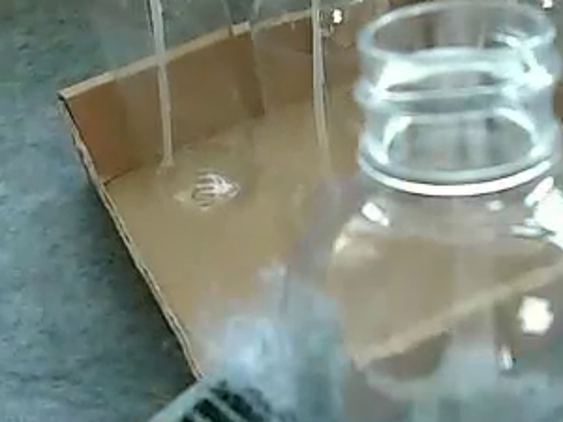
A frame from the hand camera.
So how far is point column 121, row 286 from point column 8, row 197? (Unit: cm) ~6.9 centimetres
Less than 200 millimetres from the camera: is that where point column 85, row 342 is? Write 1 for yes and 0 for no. 0
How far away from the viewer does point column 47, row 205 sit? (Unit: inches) It's about 12.8 inches away.
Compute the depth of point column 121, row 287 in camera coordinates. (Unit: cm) 29.2 centimetres.
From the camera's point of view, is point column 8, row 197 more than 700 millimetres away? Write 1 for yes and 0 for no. 0
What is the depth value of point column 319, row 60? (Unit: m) I'd say 0.243 metres.
